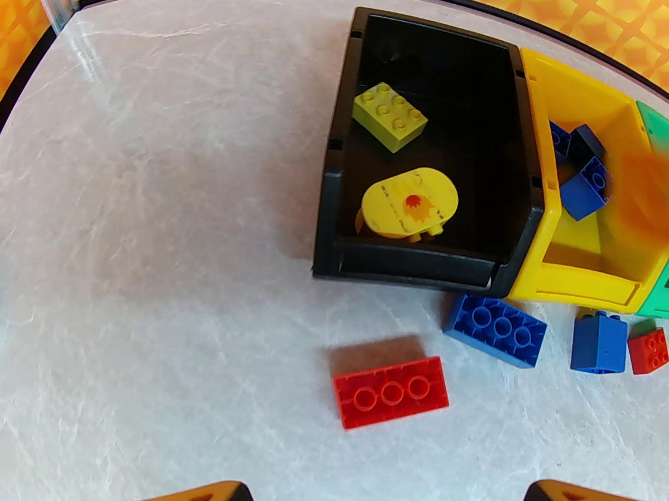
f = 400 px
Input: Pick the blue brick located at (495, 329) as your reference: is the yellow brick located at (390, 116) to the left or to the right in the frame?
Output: left
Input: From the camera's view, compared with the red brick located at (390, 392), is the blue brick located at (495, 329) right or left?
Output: right
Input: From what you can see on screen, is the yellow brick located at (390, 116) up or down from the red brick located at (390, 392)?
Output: up
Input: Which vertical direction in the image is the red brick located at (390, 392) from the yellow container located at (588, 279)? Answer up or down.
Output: down
